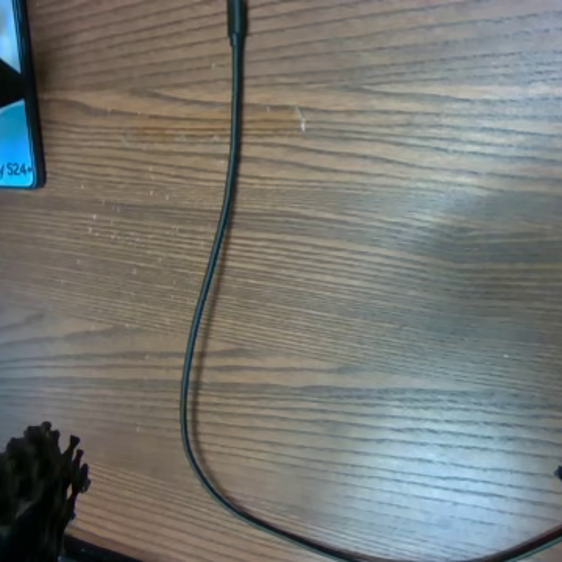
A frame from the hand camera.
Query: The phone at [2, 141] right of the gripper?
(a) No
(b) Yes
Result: a
